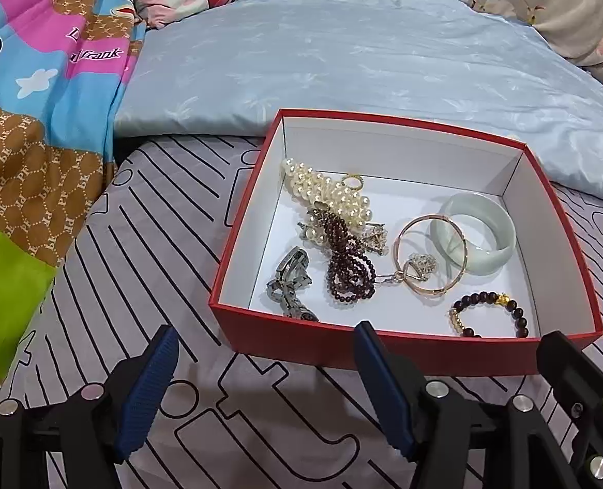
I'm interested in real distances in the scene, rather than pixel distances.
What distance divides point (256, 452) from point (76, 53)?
0.573 m

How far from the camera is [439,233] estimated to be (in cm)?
23.5

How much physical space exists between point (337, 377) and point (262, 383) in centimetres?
4.5

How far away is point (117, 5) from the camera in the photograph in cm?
45.3

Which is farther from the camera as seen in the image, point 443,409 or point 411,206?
point 411,206

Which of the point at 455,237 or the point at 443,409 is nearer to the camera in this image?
the point at 443,409

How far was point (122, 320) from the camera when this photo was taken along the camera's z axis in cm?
19.6

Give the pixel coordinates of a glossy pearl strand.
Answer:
(328,192)

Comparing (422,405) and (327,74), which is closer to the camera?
(422,405)

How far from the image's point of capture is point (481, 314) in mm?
200

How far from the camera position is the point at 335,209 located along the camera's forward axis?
0.226m

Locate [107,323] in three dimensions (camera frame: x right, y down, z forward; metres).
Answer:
(-0.138, 0.058, 0.194)

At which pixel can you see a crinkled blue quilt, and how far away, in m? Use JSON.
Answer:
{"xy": [366, 58], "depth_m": 0.397}

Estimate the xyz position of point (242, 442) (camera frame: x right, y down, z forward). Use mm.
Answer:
(-30, 114, 154)

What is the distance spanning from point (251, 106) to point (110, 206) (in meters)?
0.176

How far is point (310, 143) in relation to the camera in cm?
27.1

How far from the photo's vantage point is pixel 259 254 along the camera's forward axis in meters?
0.224

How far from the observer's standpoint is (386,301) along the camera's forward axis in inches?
8.28

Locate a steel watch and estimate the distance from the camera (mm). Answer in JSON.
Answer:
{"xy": [291, 282], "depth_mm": 208}

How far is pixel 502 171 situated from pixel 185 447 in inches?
13.20
